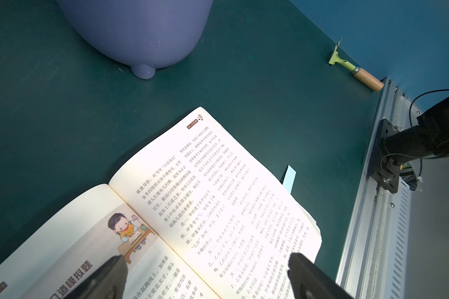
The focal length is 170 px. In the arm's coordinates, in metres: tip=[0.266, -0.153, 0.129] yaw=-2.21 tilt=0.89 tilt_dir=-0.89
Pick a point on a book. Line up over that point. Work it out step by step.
Book: at (204, 226)
Going straight down, the gripper lands at: (181, 238)
Offset right in the picture ≈ 0.027 m
Offset up in the picture ≈ 0.011 m
Picture right, in the arm's axes = (cos(yaw), sin(yaw)) = (cos(-2.21), sin(-2.21)) = (-0.597, -0.803)
Picture up, in the arm's axes = (-sin(yaw), cos(yaw)) = (0.803, -0.597)
Move = offset right * picture right + offset up * picture up = 0.027 * (-0.597, -0.803) + 0.011 * (0.803, -0.597) = (-0.007, -0.028) m
Target = tip + move = (0.266, -0.153) + (-0.007, -0.028) = (0.259, -0.181) m
Distance to move = sqrt((-0.007)^2 + (-0.028)^2) = 0.029 m
Lined up to begin with (within 0.02 m)? 0.029 >= 0.02, so no
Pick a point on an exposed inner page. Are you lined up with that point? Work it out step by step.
Exposed inner page: at (218, 207)
Going straight down, the gripper lands at: (181, 238)
Offset right in the picture ≈ 0.045 m
Offset up in the picture ≈ 0.031 m
Picture right, in the arm's axes = (cos(yaw), sin(yaw)) = (cos(-2.21), sin(-2.21)) = (-0.597, -0.803)
Picture up, in the arm's axes = (-sin(yaw), cos(yaw)) = (0.803, -0.597)
Move = offset right * picture right + offset up * picture up = 0.045 * (-0.597, -0.803) + 0.031 * (0.803, -0.597) = (-0.002, -0.055) m
Target = tip + move = (0.266, -0.153) + (-0.002, -0.055) = (0.264, -0.208) m
Distance to move = sqrt((-0.002)^2 + (-0.055)^2) = 0.055 m
Lined up (within 0.02 m)? 0.055 >= 0.02, so no
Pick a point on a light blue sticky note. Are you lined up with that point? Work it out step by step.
Light blue sticky note: at (290, 175)
Going straight down, the gripper lands at: (181, 238)
Offset right in the picture ≈ 0.174 m
Offset up in the picture ≈ 0.083 m
Picture right, in the arm's axes = (cos(yaw), sin(yaw)) = (cos(-2.21), sin(-2.21)) = (-0.597, -0.803)
Picture up, in the arm's axes = (-sin(yaw), cos(yaw)) = (0.803, -0.597)
Move = offset right * picture right + offset up * picture up = 0.174 * (-0.597, -0.803) + 0.083 * (0.803, -0.597) = (-0.037, -0.189) m
Target = tip + move = (0.266, -0.153) + (-0.037, -0.189) = (0.229, -0.342) m
Distance to move = sqrt((-0.037)^2 + (-0.189)^2) = 0.193 m
Lined up (within 0.02 m)? 0.193 >= 0.02, so no
